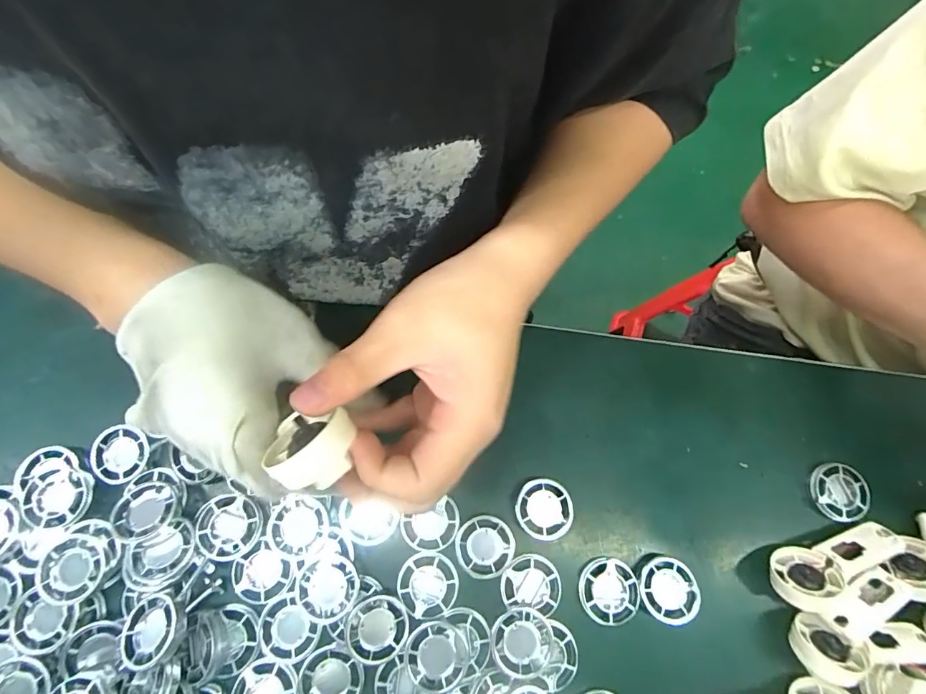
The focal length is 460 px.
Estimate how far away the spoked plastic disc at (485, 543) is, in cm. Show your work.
Edges: (485, 515), (485, 579)
Actual size ≈ 4.3 cm
Size in pixels = 579 − 515 = 64 px
Distance = focal length × actual size / size in pixels = 460 × 4.3 / 64 = 30.9 cm
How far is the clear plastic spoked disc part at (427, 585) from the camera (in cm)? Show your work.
Edges: (427, 551), (427, 619)
Actual size ≈ 4.4 cm
Size in pixels = 619 − 551 = 68 px
Distance = focal length × actual size / size in pixels = 460 × 4.4 / 68 = 29.8 cm
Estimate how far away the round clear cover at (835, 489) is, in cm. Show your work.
Edges: (809, 493), (870, 493)
Actual size ≈ 4.5 cm
Size in pixels = 870 − 809 = 61 px
Distance = focal length × actual size / size in pixels = 460 × 4.5 / 61 = 33.9 cm
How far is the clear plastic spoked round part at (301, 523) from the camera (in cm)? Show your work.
Edges: (316, 498), (273, 548)
Actual size ≈ 4.3 cm
Size in pixels = √((316 − 273)² + (548 − 498)²) = 66 px
Distance = focal length × actual size / size in pixels = 460 × 4.3 / 66 = 30.0 cm
